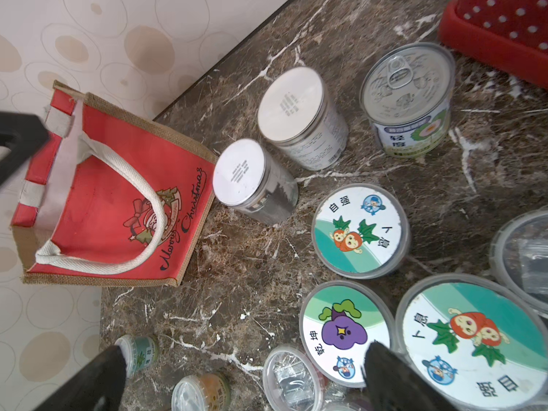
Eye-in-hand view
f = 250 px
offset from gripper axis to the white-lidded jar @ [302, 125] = right 6.1 centimeters and up 5.3 centimeters
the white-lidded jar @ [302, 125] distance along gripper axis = 21.7 centimeters
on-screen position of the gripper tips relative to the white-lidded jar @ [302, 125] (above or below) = below
